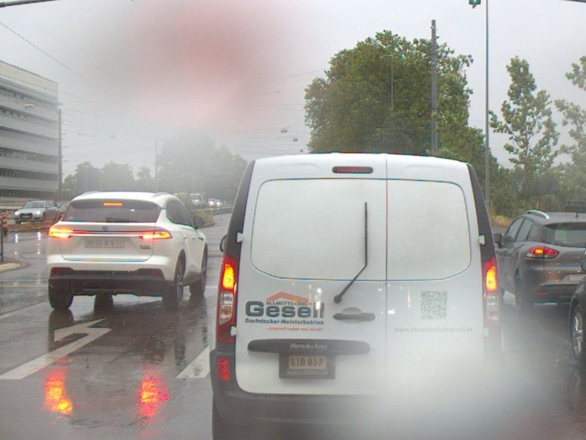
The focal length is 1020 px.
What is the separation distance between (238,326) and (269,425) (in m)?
0.56

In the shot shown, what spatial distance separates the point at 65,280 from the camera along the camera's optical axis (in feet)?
47.4

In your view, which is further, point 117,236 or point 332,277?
point 117,236

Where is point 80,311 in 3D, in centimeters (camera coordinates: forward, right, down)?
(1447, -291, 120)

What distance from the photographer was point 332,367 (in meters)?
5.69

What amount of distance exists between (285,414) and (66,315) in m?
9.22

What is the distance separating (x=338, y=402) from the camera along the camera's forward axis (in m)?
5.67

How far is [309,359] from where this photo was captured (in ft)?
18.7

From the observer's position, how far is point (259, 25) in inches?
228

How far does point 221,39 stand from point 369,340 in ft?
5.91

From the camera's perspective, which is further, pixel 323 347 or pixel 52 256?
pixel 52 256

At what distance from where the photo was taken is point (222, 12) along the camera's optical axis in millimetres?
5756

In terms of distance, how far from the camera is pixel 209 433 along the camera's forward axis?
5.69m

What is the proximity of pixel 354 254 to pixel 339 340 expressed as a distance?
1.52 ft

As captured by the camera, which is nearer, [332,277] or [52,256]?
[332,277]

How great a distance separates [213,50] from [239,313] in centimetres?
141

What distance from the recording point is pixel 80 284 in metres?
14.5

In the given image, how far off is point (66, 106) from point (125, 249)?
204 cm

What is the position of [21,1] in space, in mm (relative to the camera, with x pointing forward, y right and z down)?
(23234, -5967, -4599)

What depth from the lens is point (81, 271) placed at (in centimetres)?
1438

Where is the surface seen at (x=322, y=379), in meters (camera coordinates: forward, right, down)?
(5.72, 0.17, 0.84)
